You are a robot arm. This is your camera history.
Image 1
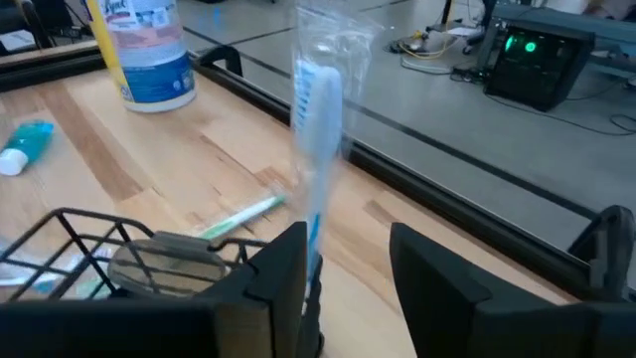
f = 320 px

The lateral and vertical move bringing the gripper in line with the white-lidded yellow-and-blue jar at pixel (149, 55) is 229 mm left and 61 mm up.
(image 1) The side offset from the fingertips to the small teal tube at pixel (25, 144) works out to 350 mm left.
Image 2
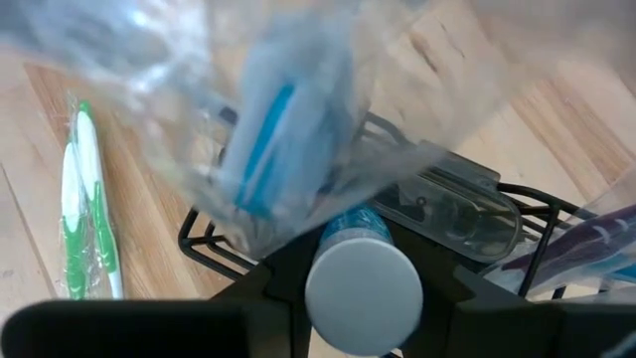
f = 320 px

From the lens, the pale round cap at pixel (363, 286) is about 64 mm away.
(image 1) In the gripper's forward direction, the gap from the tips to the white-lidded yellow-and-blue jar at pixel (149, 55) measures 348 mm.
